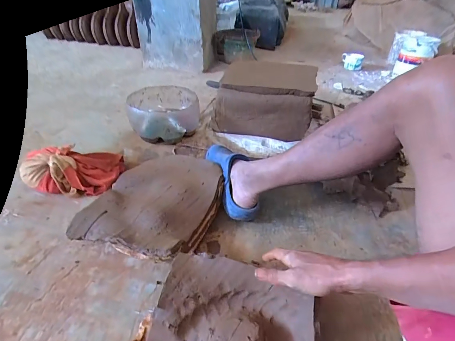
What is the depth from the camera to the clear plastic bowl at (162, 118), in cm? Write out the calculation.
Opposite edges: (127, 114), (200, 114)
True span across the line of sight ≈ 26.8 cm
Apparent span = 200 − 127 = 73 px
Focal length ≈ 270 px
Distance = focal length × true span / apparent span = 270 × 26.8 / 73 = 99.1 cm
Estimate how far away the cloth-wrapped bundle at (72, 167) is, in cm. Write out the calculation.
Opposite edges: (21, 163), (118, 177)
True span across the line of sight ≈ 27.2 cm
Apparent span = √((118 − 21)² + (177 − 163)²) = 98 px
Distance = focal length × true span / apparent span = 270 × 27.2 / 98 = 74.9 cm
